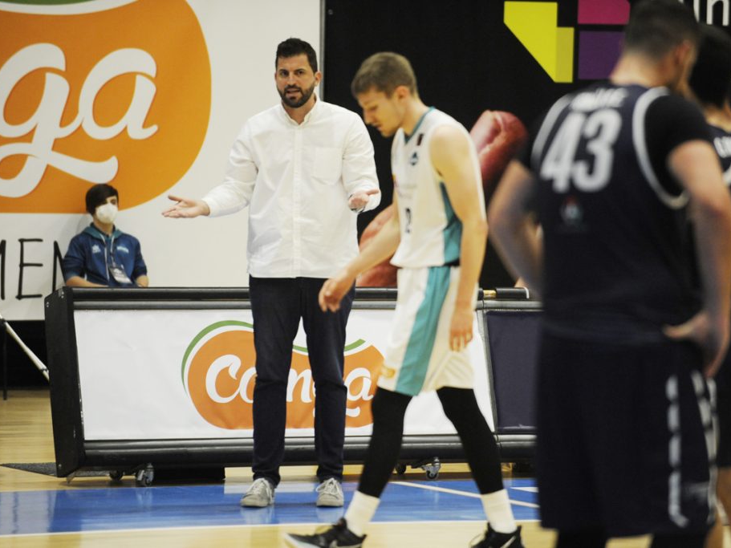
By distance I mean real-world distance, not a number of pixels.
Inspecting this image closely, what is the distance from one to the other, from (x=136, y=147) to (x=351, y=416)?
10803 millimetres

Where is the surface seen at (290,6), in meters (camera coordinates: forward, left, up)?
(24.19, 0.79, 2.83)

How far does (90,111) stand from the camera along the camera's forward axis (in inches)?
931

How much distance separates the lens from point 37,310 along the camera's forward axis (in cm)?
2347

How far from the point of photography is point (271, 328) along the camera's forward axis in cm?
1160

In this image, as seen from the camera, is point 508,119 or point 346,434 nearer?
point 346,434

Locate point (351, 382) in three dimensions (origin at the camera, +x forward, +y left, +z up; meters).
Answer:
(13.55, 0.09, -0.64)

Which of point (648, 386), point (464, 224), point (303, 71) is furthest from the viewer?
point (303, 71)

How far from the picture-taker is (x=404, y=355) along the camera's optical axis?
8.57 meters

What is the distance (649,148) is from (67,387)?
822 centimetres

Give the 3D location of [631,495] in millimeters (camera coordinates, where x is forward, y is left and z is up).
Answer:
(5052, -588, -489)

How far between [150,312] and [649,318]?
8.35 metres

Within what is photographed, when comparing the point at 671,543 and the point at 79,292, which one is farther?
the point at 79,292

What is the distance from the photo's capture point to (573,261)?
517 cm

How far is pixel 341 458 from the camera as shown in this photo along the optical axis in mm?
11688

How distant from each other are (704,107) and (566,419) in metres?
2.01

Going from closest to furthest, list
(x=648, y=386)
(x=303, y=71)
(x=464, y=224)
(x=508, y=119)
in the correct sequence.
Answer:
(x=648, y=386) < (x=464, y=224) < (x=303, y=71) < (x=508, y=119)

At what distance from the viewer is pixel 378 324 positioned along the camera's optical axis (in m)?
13.8

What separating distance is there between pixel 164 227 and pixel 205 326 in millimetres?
10833

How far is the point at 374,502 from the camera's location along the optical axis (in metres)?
8.45

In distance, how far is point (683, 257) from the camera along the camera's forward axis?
5126mm

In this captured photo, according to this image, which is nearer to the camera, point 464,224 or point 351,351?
point 464,224

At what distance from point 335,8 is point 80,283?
4.32 metres
